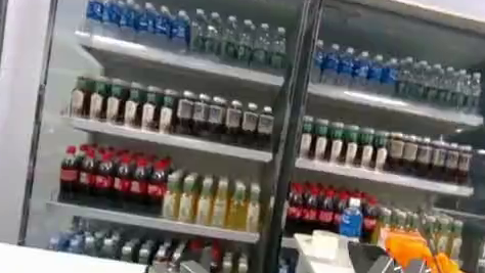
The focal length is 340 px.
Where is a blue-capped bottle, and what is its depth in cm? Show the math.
Pixel: (331, 57)
Endpoints: (328, 83), (333, 44)
Apparent span = sqrt((333 - 328)**2 + (83 - 44)**2) = 39 px
Real span ~ 17.3 cm
Depth = focal length * real span / apparent span = 340 * 17.3 / 39 = 150.8 cm
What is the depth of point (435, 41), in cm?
156.3
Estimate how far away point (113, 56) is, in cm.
150.9
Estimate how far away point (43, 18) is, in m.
1.87
